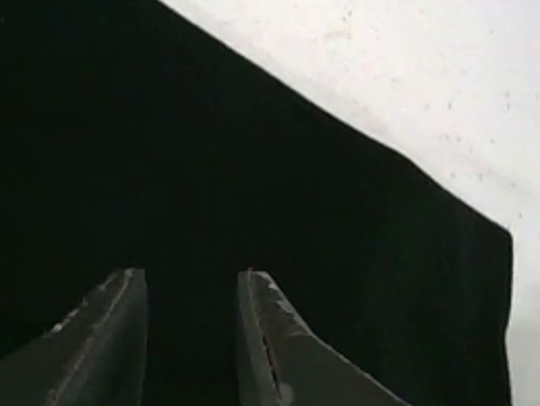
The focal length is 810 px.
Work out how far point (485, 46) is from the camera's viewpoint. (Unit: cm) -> 50.6cm
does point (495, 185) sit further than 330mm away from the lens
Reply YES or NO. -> YES
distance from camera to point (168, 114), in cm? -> 29.8cm
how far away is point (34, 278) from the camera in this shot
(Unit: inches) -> 9.8in
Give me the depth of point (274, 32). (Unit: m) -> 0.355m
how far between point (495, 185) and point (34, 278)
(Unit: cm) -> 33.1cm
